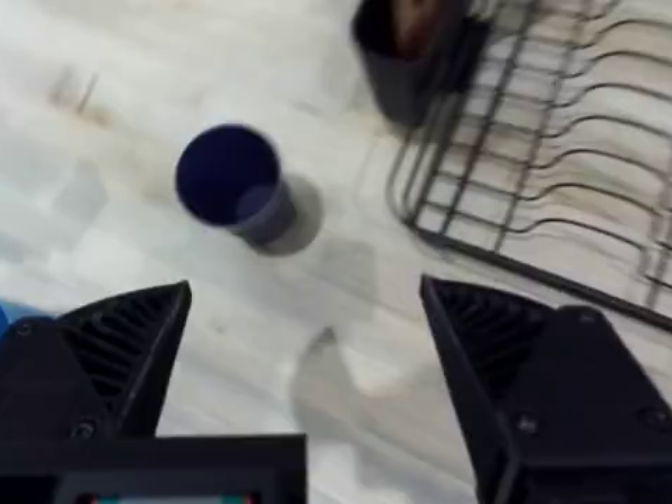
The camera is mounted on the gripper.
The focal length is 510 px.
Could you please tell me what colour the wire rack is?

Black

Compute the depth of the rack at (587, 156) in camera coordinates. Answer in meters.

Around 0.423 meters

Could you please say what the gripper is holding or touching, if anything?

Nothing; its jaws are empty

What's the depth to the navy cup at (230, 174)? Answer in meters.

Around 0.412 meters

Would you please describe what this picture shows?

A robot gripper's open black jaws are above a pale, wood-look surface with a dark blue cup and a black wire rack that has a dark container at its side.

